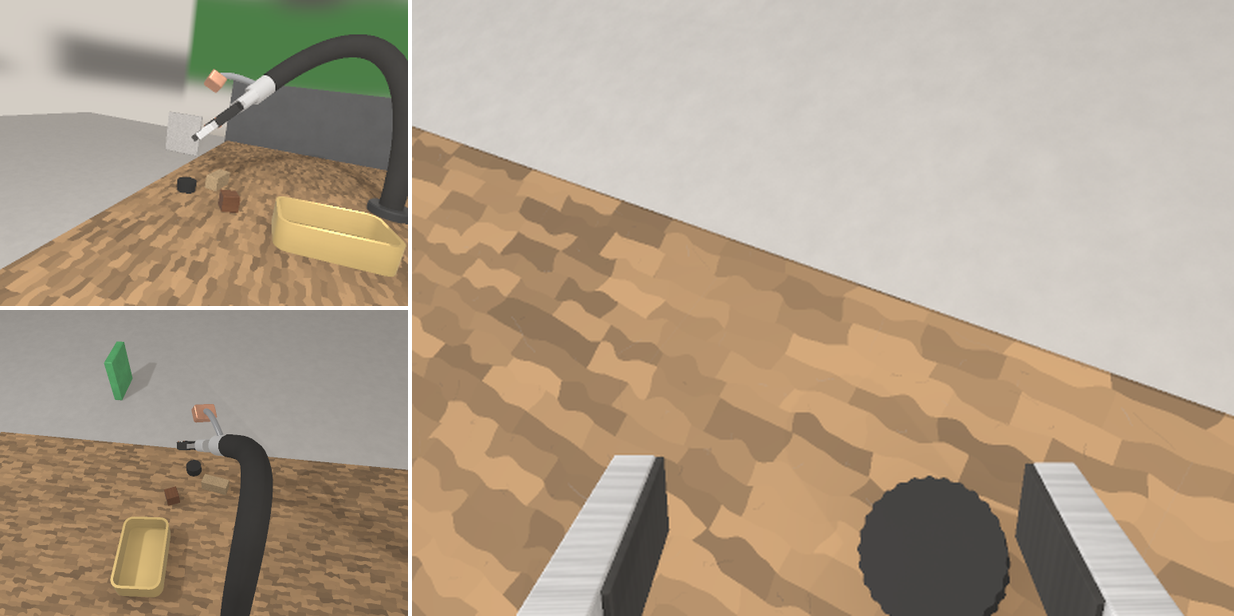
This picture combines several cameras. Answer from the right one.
- Who's closer to the camera, the surface at 796,180 or the surface at 416,112?
- The surface at 796,180 is nearer the lens.
- How much extra distance from the camera does the surface at 760,386 have compared with the cap at 933,552?
- 6.6 cm.
- I'm trying to figure out if the surface at 512,612 or the surface at 512,41 is closer to the camera. Which?
- The surface at 512,612, I think.
